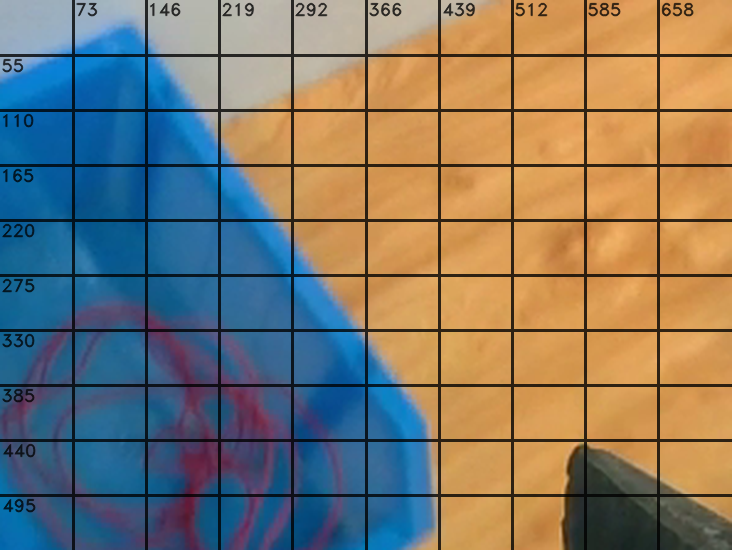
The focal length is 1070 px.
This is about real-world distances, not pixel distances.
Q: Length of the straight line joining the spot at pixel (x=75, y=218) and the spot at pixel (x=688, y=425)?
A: 32.6 centimeters
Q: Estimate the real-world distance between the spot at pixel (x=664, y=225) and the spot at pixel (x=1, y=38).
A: 37.4 centimeters
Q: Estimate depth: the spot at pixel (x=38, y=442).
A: 46.0 centimeters
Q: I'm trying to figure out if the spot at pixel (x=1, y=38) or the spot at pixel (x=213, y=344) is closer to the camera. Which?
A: the spot at pixel (x=1, y=38)
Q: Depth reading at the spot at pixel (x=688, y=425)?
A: 55.8 centimeters
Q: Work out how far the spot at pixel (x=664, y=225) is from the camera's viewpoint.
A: 60.8 centimeters
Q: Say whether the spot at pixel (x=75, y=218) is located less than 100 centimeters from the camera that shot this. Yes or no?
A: yes
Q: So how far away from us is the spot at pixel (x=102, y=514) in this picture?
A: 45.4 centimeters
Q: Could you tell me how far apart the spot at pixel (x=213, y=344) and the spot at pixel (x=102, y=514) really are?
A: 9.4 centimeters
